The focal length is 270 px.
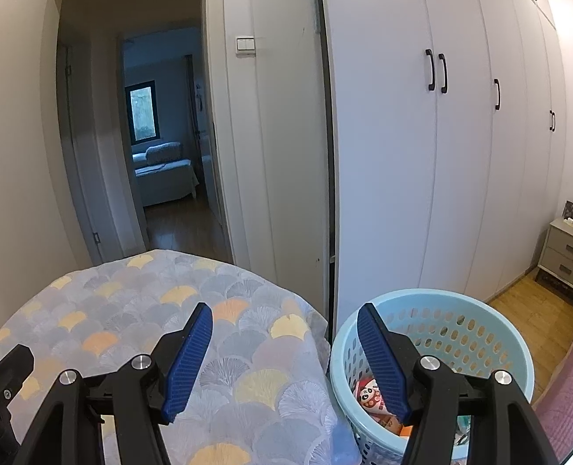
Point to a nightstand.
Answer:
(569, 252)

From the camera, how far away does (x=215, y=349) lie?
11.29 inches

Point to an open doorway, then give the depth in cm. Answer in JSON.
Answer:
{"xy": [156, 155], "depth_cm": 418.0}

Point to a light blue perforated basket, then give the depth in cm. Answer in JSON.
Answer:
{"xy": [463, 309], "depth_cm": 33.5}

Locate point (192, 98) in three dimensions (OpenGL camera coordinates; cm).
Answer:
(-171.3, 248.0, -433.8)

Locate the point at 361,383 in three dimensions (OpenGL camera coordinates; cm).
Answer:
(11.7, -23.2, -36.2)

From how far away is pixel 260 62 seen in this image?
90.9cm

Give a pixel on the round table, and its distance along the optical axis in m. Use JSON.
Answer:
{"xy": [134, 300], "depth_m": 0.370}

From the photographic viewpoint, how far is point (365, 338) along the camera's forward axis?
10.5cm

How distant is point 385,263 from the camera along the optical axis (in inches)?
29.40

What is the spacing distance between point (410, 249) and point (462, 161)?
35.2 cm

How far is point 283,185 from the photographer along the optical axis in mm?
943

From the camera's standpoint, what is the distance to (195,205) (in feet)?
11.366

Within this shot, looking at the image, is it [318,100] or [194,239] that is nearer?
[318,100]

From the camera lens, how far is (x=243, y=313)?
34.3 centimetres

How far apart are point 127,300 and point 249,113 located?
888mm

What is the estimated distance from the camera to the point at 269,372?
0.254 metres

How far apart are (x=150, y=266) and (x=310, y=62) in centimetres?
55.8

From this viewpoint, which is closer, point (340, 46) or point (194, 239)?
point (340, 46)

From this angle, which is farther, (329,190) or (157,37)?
(157,37)

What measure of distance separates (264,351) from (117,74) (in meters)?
2.482
